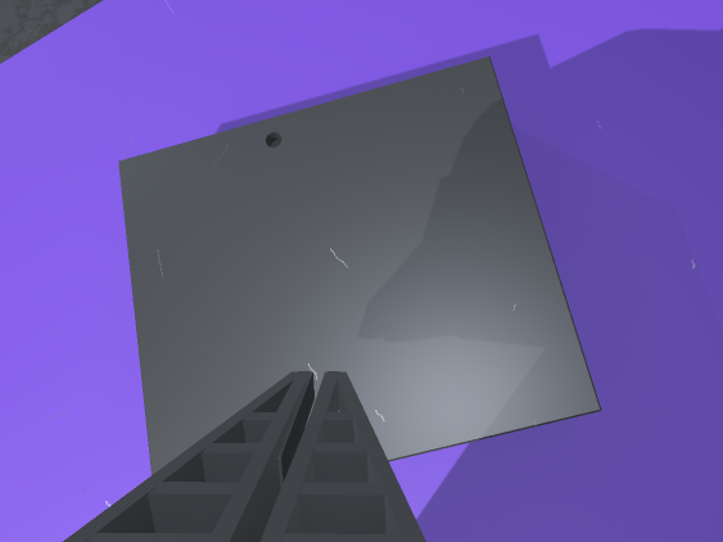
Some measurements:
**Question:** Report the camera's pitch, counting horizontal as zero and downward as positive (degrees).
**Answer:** 69

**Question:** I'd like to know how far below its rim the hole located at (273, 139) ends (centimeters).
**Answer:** 0.4

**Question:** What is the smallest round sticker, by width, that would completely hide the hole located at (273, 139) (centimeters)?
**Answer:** 0.5

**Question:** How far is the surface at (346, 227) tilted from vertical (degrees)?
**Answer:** 90

